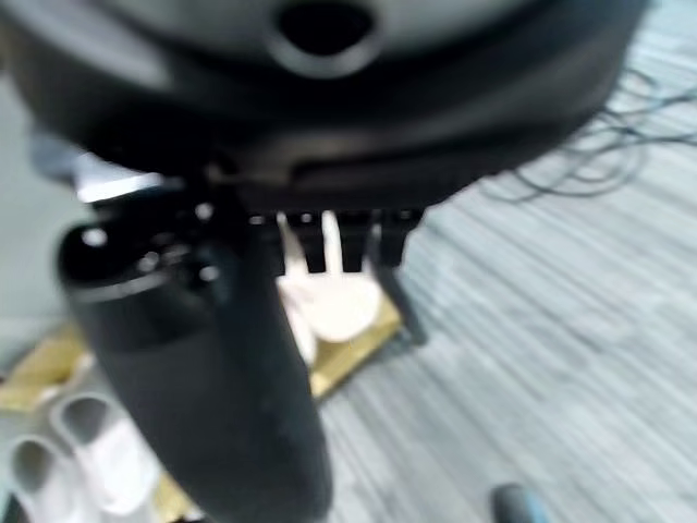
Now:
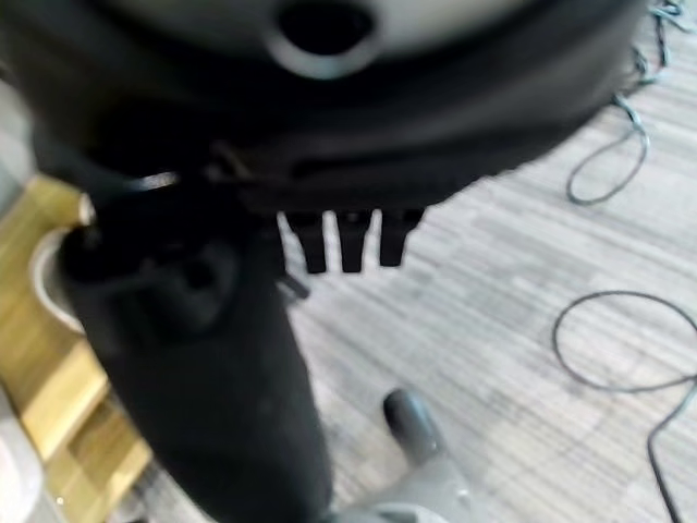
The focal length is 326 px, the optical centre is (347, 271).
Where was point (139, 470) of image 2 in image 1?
hidden
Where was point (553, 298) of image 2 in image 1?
out of view
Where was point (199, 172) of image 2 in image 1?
on the gripper
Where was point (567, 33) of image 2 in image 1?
on the gripper
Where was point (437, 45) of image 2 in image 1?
on the gripper
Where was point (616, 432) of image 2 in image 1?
out of view
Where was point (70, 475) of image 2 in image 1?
hidden
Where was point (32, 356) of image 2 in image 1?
hidden
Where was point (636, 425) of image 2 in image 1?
out of view
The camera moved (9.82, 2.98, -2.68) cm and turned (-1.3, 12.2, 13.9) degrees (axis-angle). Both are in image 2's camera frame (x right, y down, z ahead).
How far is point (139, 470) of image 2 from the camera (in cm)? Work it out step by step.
Match in image 1: hidden, so can't triangulate
Estimated depth ≈ 54.7 cm
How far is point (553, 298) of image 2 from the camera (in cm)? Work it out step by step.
Match in image 1: out of view, so can't triangulate
Estimated depth ≈ 53.4 cm
